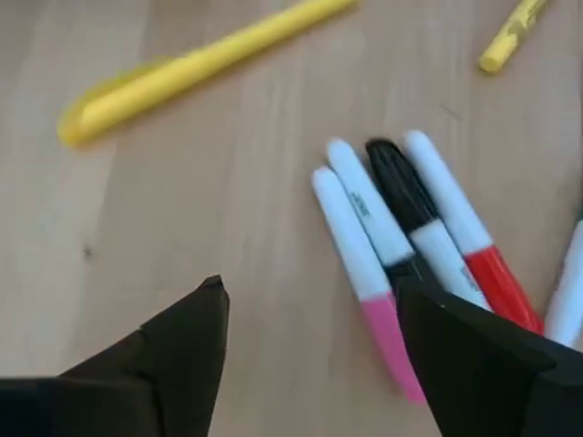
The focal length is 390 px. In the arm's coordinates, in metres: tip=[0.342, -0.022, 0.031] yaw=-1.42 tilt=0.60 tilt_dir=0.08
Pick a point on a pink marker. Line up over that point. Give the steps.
Pink marker: at (368, 282)
Spot straight below the gripper: (296, 299)
Error right in the picture: about 0.025 m
Error up in the picture: about 0.005 m
Picture right, in the arm's axes = (cos(yaw), sin(yaw)) = (cos(-1.42), sin(-1.42)) = (0.150, -0.989)
Picture up, in the arm's axes = (-sin(yaw), cos(yaw)) = (0.989, 0.150)
Move = error right * picture right + error up * picture up = 0.025 * (0.150, -0.989) + 0.005 * (0.989, 0.150) = (0.009, -0.024) m
Target = tip + move = (0.342, -0.022) + (0.009, -0.024) = (0.351, -0.046) m
Distance to move = sqrt(0.009^2 + (-0.024)^2) = 0.026 m
Lined up to begin with (within 0.02 m)? 0.026 >= 0.02, so no
